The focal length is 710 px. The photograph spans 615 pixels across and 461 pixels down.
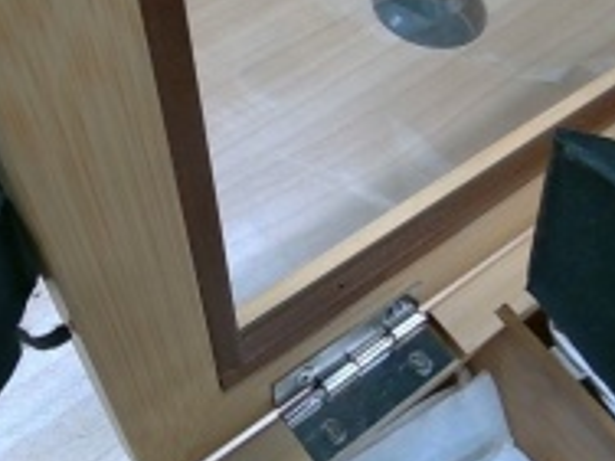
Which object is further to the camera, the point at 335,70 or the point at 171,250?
the point at 335,70

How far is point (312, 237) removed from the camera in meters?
0.24

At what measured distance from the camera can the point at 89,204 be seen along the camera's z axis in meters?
0.08

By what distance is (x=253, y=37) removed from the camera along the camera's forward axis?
0.29 meters

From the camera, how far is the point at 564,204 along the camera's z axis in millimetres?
83

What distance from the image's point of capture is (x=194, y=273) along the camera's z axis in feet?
0.34

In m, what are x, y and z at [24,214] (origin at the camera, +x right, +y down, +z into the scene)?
(-0.033, -0.002, 0.081)

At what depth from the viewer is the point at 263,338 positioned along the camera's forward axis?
0.13 meters

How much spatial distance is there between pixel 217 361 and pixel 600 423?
80 mm

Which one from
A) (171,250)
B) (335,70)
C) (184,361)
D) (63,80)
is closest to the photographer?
(63,80)

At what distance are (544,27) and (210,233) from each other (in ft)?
0.84

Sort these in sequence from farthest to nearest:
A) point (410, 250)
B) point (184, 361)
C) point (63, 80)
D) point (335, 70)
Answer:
point (335, 70)
point (410, 250)
point (184, 361)
point (63, 80)

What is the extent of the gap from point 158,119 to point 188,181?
0.034ft

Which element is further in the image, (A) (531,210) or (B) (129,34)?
(A) (531,210)

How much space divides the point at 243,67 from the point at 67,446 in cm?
15.5

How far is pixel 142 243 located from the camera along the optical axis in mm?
88

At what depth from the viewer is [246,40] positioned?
0.29m

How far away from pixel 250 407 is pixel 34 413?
9.9cm

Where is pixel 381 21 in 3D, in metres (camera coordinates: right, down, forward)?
(0.030, -0.089, 0.301)

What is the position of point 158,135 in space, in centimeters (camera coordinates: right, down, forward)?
(-1.7, -1.1, 8.1)

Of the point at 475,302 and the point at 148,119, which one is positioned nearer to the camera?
the point at 148,119

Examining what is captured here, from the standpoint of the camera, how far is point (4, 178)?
7.7 centimetres

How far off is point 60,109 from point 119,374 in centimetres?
4.8
